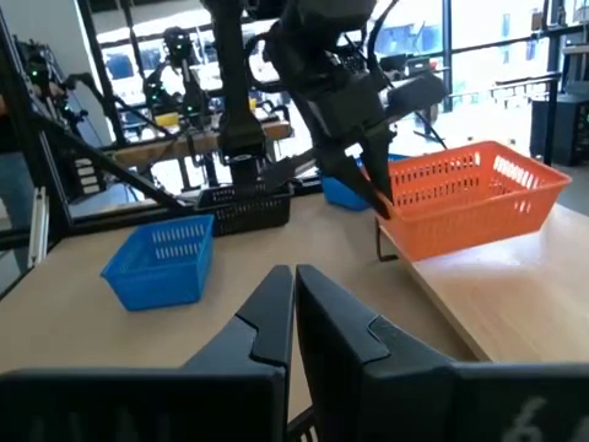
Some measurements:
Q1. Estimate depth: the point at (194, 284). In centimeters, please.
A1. 45.2cm.

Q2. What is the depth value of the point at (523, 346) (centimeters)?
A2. 28.0cm.

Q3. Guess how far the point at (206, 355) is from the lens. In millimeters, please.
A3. 61mm.

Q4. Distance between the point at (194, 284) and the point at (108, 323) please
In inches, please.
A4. 4.3in.

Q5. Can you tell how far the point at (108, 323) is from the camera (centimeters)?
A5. 44.3cm.

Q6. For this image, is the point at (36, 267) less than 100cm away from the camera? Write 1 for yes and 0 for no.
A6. 1

